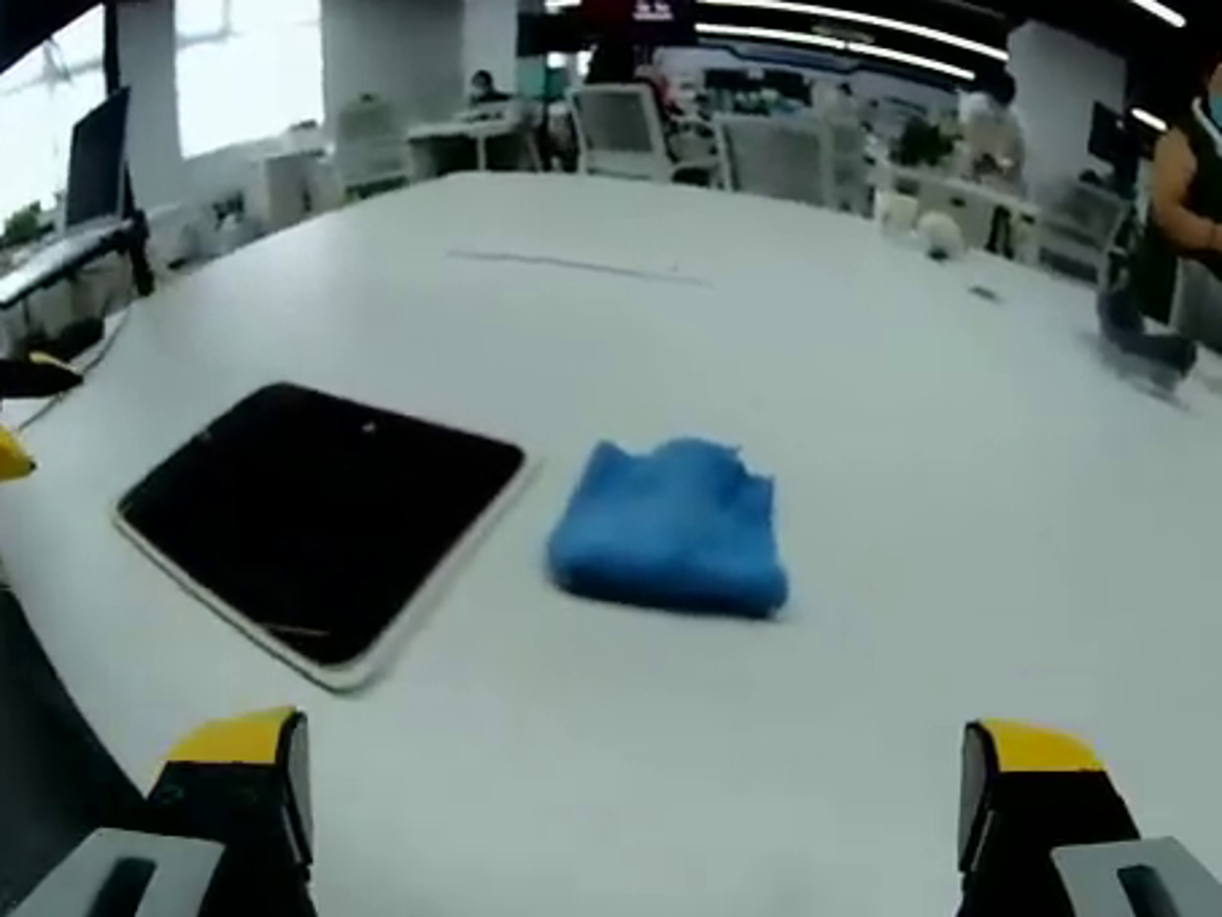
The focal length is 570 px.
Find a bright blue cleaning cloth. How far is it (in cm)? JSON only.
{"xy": [670, 527], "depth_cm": 23.5}
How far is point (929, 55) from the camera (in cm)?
372.7
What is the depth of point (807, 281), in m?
0.576
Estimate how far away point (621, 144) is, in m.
2.063
